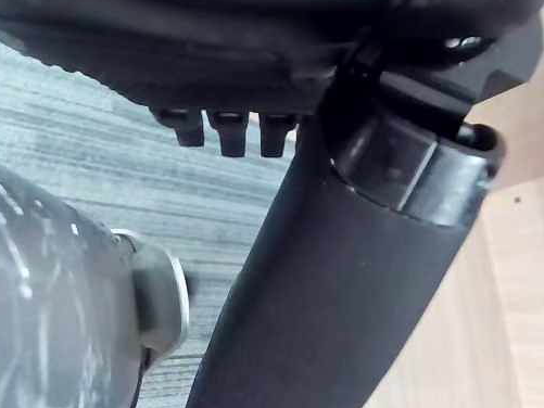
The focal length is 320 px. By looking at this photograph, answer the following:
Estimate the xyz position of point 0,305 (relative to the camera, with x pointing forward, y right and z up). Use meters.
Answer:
(0.065, -0.054, -0.020)

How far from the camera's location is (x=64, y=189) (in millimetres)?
409

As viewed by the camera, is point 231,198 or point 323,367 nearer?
point 323,367

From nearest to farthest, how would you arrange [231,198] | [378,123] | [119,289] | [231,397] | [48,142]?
[378,123] < [231,397] < [119,289] < [48,142] < [231,198]

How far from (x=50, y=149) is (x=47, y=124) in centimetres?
3.5

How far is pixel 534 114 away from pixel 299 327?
1.616 ft

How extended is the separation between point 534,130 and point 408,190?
1.721 ft

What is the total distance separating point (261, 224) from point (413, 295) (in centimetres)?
46.8

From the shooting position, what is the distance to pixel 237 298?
0.228 feet

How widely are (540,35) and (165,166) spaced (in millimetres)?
467

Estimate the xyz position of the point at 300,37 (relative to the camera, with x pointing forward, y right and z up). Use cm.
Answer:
(4.8, 0.4, 2.5)

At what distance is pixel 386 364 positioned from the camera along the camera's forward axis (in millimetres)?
60

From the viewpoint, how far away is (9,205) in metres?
0.07

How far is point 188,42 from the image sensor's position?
50 mm

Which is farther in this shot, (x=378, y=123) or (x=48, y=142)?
(x=48, y=142)

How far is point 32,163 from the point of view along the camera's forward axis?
400 mm

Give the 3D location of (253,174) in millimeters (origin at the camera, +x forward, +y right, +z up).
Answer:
(541, -33, 50)

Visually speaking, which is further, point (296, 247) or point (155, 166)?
point (155, 166)

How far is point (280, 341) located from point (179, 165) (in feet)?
1.50

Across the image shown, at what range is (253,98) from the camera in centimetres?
8.0

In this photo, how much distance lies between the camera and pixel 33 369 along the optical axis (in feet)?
0.23

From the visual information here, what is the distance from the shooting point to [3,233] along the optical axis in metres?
0.07

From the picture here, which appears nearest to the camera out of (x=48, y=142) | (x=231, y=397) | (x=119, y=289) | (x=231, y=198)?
(x=231, y=397)
